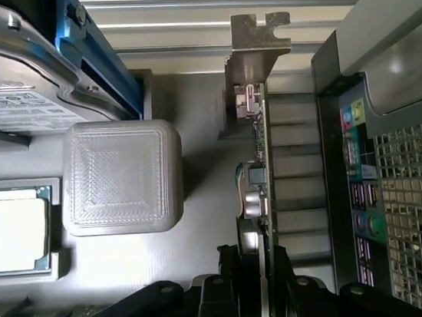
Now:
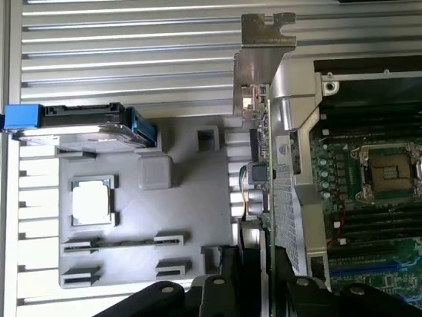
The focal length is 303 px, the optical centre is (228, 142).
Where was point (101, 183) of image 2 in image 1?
[34, 194]
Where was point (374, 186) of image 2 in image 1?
out of view
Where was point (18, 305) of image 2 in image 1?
out of view
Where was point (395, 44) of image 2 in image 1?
out of view
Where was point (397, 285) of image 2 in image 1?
out of view
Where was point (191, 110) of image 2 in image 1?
[207, 63]
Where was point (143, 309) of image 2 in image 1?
on the gripper
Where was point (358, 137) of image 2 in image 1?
out of view
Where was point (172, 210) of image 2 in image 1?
[171, 245]
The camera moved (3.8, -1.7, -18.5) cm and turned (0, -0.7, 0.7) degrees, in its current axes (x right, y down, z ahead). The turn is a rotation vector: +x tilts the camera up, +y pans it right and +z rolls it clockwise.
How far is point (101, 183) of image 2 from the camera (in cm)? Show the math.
Same point in image 1: (34, 194)
Lens distortion: small
Without the rotation = (34, 194) rotated by (0, 0.7, -0.7) degrees = (40, 196)
Disparity in x = 40 - 101 = -61 px
Pixels from centre = 40 - 228 = -188 px
Depth = (focal length * move right - pixels from centre * move ahead) / disparity = (303 * 3.8 - (-188) * (-18.5)) / (-61) = (1151.4 - 3478) / (-61) = -2326.6 / (-61) = 38.1 cm
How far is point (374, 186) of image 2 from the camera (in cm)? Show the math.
Same point in image 1: out of view, so can't triangulate
Depth by eye ~ 39.2 cm
